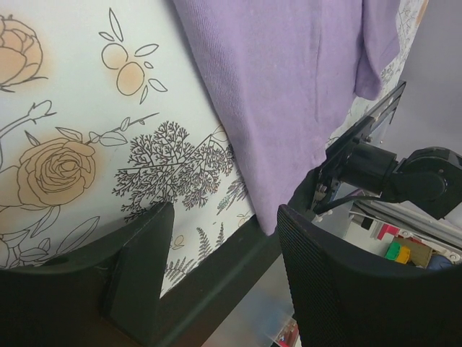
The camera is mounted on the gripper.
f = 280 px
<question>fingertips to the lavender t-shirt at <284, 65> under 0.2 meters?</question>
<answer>yes</answer>
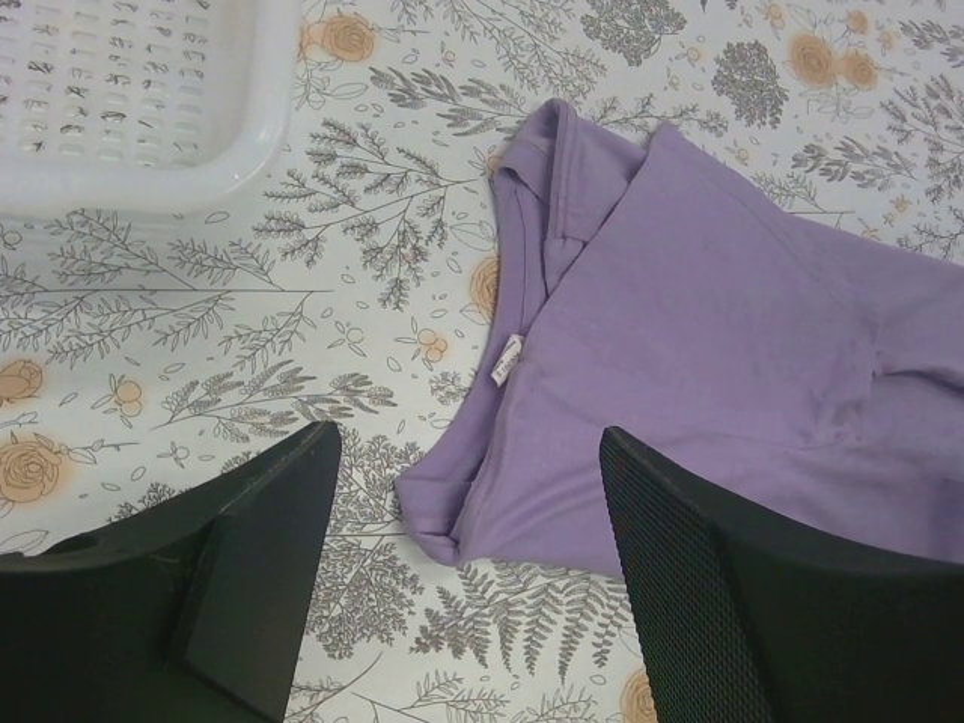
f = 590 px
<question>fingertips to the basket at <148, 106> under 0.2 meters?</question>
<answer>no</answer>
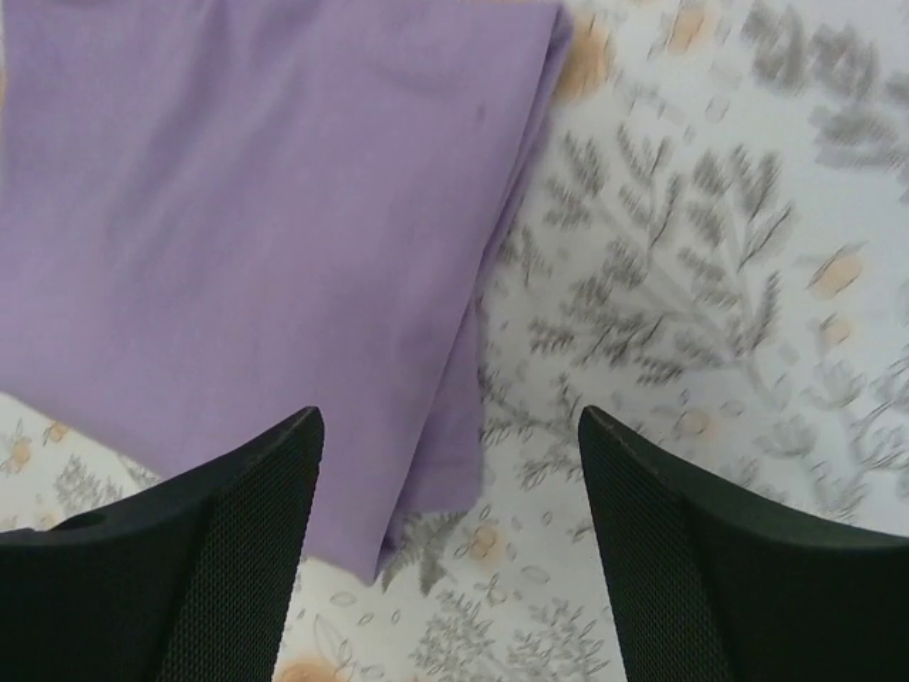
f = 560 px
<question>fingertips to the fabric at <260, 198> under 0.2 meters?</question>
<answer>yes</answer>
